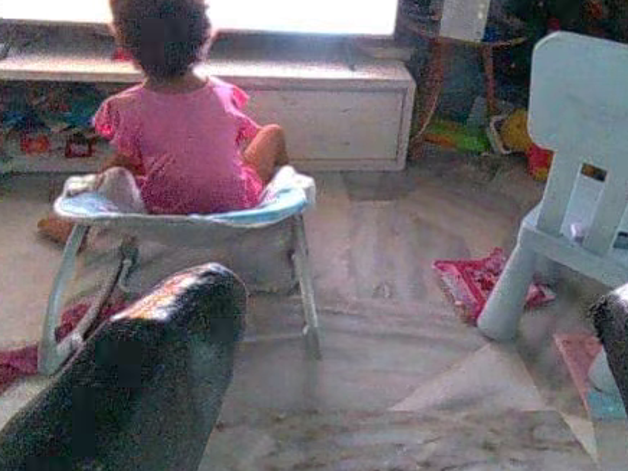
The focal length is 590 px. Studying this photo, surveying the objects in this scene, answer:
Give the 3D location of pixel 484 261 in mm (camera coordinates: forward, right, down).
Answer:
(1402, 418, 64)

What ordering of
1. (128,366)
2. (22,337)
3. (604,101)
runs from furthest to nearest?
(22,337) > (604,101) > (128,366)

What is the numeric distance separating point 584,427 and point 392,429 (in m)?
0.359

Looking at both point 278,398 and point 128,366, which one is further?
point 278,398

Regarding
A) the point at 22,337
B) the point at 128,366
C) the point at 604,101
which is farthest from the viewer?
the point at 22,337

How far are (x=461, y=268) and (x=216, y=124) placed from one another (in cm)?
65.3

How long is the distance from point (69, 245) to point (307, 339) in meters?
0.472

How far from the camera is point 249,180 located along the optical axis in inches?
48.80

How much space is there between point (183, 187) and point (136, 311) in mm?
1110

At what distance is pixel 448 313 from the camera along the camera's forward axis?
1.265 m

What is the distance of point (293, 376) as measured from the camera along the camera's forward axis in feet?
3.625

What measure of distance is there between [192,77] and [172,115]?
79 mm

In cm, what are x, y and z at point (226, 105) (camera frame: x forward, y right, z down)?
(113.7, -16.2, -24.2)

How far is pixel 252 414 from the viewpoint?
103.4 centimetres

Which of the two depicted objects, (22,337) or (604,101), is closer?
(604,101)

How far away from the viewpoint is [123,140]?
1125mm

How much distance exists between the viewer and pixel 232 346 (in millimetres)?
98

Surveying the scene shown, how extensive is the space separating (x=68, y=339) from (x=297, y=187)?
0.490 meters

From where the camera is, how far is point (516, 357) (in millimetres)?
1158

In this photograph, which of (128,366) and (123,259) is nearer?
(128,366)

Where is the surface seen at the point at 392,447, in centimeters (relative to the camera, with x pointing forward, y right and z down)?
(98.0, 13.4, 36.4)

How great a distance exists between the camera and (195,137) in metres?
1.125

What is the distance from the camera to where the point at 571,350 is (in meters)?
1.176
